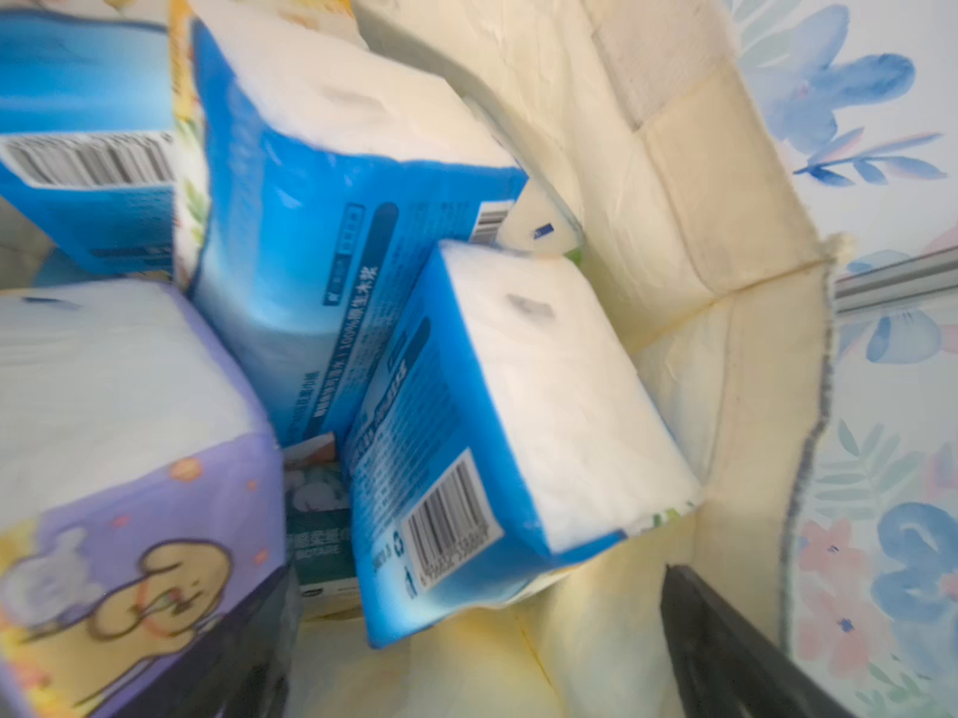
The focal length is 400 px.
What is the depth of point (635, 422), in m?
0.136
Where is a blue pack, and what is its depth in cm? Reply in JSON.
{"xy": [54, 83], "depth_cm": 12.4}
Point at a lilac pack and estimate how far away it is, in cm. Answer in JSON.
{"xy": [114, 497], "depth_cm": 8.0}
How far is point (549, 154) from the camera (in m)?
0.178
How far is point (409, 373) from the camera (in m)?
0.145
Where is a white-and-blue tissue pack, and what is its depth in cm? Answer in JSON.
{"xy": [513, 459], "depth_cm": 10.5}
